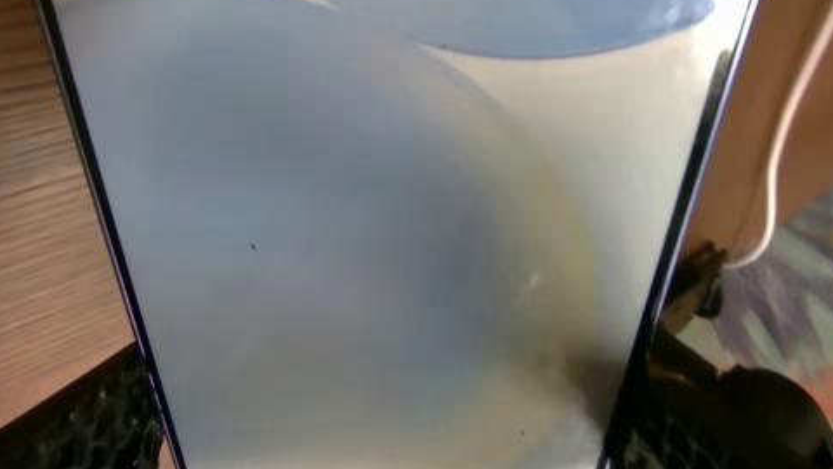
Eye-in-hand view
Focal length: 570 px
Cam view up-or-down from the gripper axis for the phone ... up
